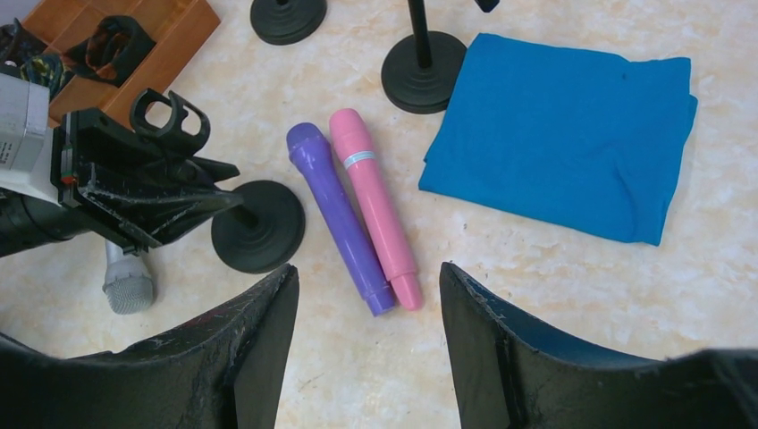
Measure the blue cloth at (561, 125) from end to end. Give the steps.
True span ~ 23.1 cm
Endpoints: (453, 97), (680, 157)
Span in pixels = sqrt((680 - 453)**2 + (157 - 97)**2) = 235 px
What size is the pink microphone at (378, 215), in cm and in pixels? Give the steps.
True span ~ 23.3 cm
Endpoints: (341, 110), (412, 309)
Span in pixels = sqrt((412 - 341)**2 + (309 - 110)**2) = 211 px
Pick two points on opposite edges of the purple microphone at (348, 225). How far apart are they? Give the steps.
True span ~ 22.8 cm
Endpoints: (296, 125), (391, 307)
Span in pixels = sqrt((391 - 296)**2 + (307 - 125)**2) = 205 px
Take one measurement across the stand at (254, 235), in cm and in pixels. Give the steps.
True span ~ 10.9 cm
Endpoints: (231, 266), (288, 190)
Span in pixels = sqrt((288 - 231)**2 + (266 - 190)**2) = 95 px
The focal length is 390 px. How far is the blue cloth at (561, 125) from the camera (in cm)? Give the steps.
Distance = focal length * true span / span in pixels = 390 * 23.1 / 235 = 38.3 cm
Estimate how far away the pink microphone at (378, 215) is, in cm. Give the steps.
Distance = focal length * true span / span in pixels = 390 * 23.3 / 211 = 43.1 cm
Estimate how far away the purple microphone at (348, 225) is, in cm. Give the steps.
Distance = focal length * true span / span in pixels = 390 * 22.8 / 205 = 43.4 cm
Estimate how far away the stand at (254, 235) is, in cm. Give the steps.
Distance = focal length * true span / span in pixels = 390 * 10.9 / 95 = 44.7 cm
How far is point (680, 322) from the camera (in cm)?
35.3
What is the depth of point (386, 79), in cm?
47.5
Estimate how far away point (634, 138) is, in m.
0.386
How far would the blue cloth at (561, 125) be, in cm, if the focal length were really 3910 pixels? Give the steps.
Distance = focal length * true span / span in pixels = 3910 * 23.1 / 235 = 384.3 cm
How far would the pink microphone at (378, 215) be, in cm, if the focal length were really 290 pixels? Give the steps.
Distance = focal length * true span / span in pixels = 290 * 23.3 / 211 = 32.0 cm
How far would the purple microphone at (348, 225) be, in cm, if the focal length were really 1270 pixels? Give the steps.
Distance = focal length * true span / span in pixels = 1270 * 22.8 / 205 = 141.2 cm
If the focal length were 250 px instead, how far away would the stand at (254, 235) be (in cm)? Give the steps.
Distance = focal length * true span / span in pixels = 250 * 10.9 / 95 = 28.7 cm
